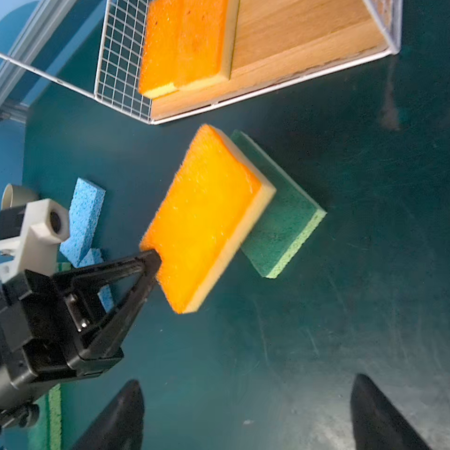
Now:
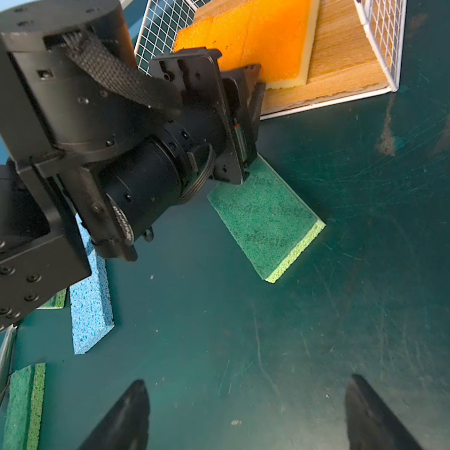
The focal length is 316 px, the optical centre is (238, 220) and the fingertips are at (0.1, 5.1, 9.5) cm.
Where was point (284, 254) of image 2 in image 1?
[283, 249]
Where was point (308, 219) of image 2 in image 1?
[307, 209]
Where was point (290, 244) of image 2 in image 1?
[289, 237]
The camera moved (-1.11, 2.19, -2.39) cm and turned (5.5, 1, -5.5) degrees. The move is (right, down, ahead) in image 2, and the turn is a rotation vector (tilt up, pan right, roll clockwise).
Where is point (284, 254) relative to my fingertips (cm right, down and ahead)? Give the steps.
In image 1: (283, 249)
Lens distortion: small
With the camera's turn undone = (283, 249) rotated by (-5.5, -1, 5.5) degrees = (274, 284)
Parallax in y = 284 - 254 = 30 px
Pixels from centre = 284 - 220 = 64 px
Depth = (focal length · move down - pixels from centre · move ahead) / parallax = (316 · 2.19 - 64 · (-2.39)) / 30 = (692.04 - (-152.96)) / 30 = 845 / 30 = 28.2 cm
Right of the camera = (x - centre x) · depth / focal length = (284 - 238) · 28.2 / 316 = 4.1 cm
Down from the camera = (y - centre y) · depth / focal length = (254 - 220) · 28.2 / 316 = 3.0 cm
From the fingertips = (right, down, depth) - fingertips = (4.1, 3.0, 28.2) - (0.1, 5.1, 9.5) = (4.0, -2.1, 18.7) cm
Would the fingertips close on that exact spot? no
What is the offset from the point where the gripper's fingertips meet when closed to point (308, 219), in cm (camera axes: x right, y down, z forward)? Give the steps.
In image 1: (307, 209)
Lens distortion: small
With the camera's turn undone = (307, 209) rotated by (-5.5, -1, 5.5) degrees = (301, 246)
Parallax in y = 246 - 219 = 27 px
Pixels from centre = 246 - 220 = 26 px
Depth = (focal length · move down - pixels from centre · move ahead) / parallax = (316 · 2.19 - 26 · (-2.39)) / 27 = (692.04 - (-62.14)) / 27 = 754.18 / 27 = 27.9 cm
Right of the camera = (x - centre x) · depth / focal length = (308 - 238) · 27.9 / 316 = 6.2 cm
Down from the camera = (y - centre y) · depth / focal length = (219 - 220) · 27.9 / 316 = -0.1 cm
From the fingertips = (right, down, depth) - fingertips = (6.2, -0.1, 27.9) - (0.1, 5.1, 9.5) = (6.1, -5.2, 18.4) cm
Would the fingertips close on that exact spot? no
